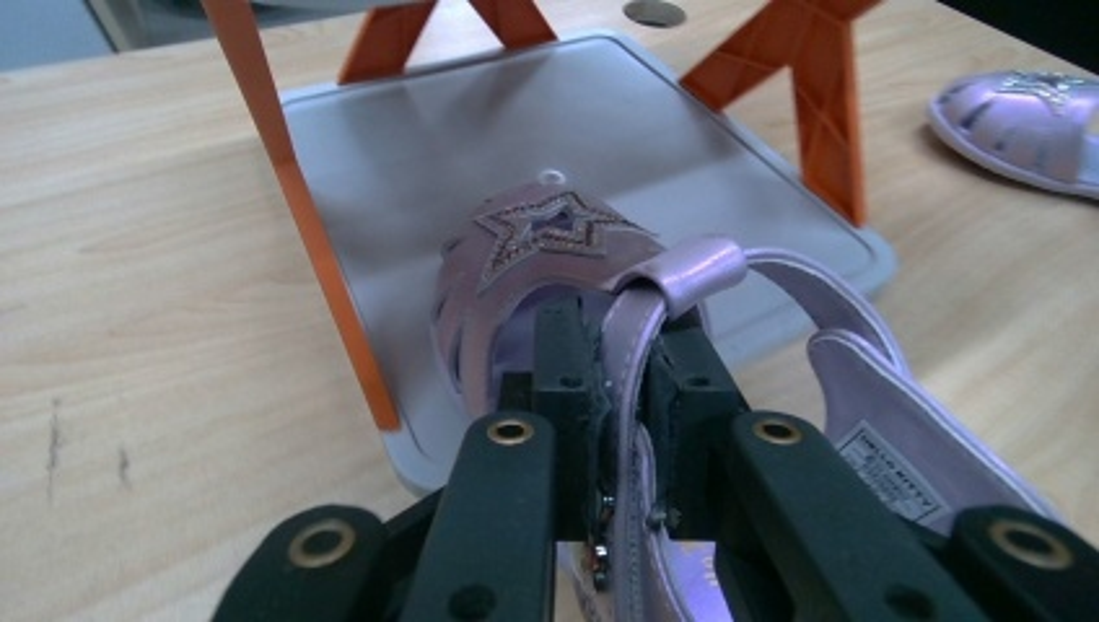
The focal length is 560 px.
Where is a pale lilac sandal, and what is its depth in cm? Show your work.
Pixel: (1012, 117)
Edges: (1013, 73), (1013, 177)
Size in pixels = 177 - 73 = 104 px
True size ~ 5.8 cm
Depth = focal length * true size / size in pixels = 560 * 5.8 / 104 = 31.2 cm
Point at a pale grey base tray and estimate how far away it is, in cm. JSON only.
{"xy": [421, 141], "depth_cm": 29.7}
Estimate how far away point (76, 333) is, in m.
0.221
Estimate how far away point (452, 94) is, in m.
0.326
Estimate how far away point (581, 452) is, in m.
0.076
